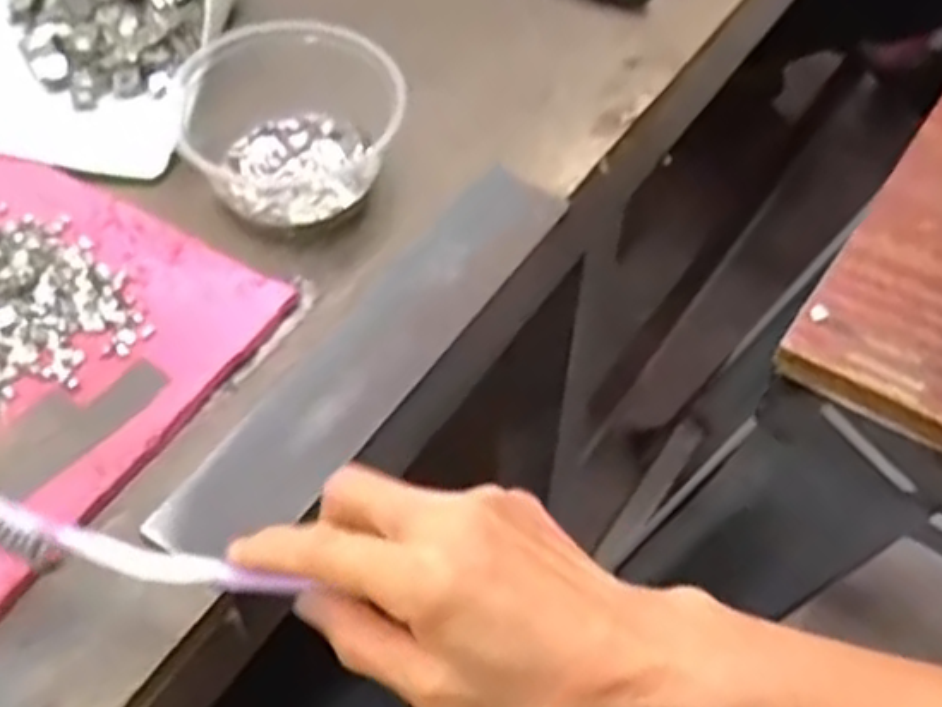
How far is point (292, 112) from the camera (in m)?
0.49
